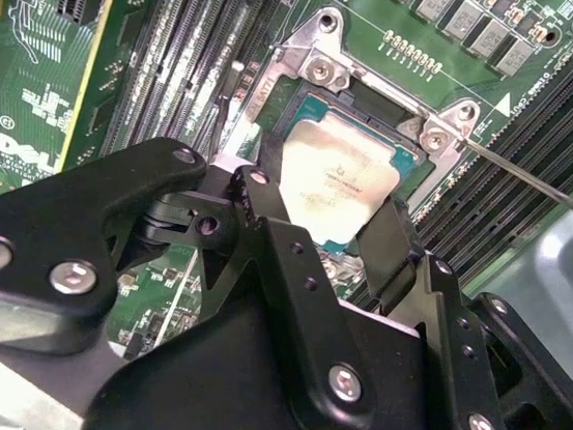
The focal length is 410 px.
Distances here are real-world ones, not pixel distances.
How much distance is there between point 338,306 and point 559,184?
0.404 ft

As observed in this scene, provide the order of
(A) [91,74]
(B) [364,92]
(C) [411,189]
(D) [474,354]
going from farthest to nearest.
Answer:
(C) [411,189], (B) [364,92], (A) [91,74], (D) [474,354]

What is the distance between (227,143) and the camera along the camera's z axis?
150 mm

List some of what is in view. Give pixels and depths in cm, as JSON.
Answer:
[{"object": "cpu", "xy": [336, 176], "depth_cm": 14.8}]

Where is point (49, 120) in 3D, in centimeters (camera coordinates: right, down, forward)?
(-8.6, -3.4, 15.1)

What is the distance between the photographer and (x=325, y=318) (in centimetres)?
7.1

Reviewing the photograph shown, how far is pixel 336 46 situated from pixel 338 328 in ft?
0.305

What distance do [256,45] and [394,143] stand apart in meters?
0.057

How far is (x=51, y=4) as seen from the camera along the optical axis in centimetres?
12.8

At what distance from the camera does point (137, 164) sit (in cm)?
9.4

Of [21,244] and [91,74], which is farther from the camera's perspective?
[91,74]

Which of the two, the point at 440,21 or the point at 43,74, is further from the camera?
the point at 43,74

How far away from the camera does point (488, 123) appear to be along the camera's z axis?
0.461 ft

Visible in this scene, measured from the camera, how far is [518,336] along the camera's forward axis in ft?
0.330

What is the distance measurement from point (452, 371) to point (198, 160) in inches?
2.98

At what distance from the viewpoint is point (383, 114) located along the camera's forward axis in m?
0.139

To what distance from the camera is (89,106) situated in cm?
11.7

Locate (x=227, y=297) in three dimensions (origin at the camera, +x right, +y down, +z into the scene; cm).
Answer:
(-1.3, 1.9, 9.5)
